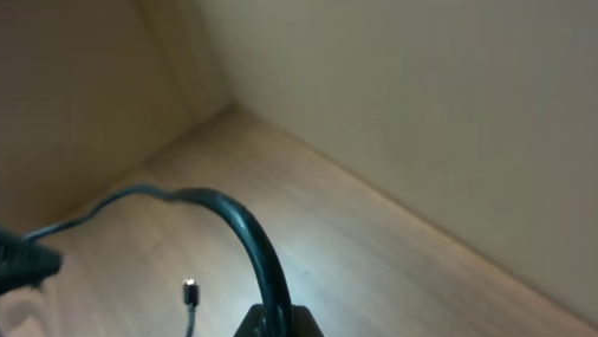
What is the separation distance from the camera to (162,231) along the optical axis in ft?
2.38

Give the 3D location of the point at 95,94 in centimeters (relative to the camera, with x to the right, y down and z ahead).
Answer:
(-41.6, -15.2, 76.6)

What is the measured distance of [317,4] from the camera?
51.5 centimetres

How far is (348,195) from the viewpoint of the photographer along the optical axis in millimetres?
687

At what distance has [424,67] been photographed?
0.43 meters

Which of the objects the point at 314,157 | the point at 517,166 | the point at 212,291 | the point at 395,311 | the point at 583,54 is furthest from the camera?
the point at 314,157

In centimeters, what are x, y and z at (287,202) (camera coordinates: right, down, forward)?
(-2.1, 6.4, 70.7)

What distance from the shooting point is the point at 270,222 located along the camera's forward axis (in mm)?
682

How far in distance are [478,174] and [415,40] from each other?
0.581 ft

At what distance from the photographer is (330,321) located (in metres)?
0.54

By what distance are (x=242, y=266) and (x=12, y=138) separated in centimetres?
50.9

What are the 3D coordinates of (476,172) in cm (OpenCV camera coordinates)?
(21.3, 0.5, 46.9)

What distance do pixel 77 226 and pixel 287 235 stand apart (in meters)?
0.47

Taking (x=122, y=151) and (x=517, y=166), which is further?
(x=122, y=151)

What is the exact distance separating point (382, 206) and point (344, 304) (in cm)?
18.5

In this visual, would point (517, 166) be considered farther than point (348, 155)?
No

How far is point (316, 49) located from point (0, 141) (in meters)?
0.61

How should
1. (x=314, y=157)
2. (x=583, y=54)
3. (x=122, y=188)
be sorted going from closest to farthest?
(x=583, y=54) < (x=314, y=157) < (x=122, y=188)

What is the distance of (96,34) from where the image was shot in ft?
2.37

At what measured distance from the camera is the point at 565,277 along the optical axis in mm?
456

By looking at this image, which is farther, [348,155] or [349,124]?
[348,155]

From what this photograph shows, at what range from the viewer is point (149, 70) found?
2.677ft

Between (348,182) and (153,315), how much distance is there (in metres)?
0.40
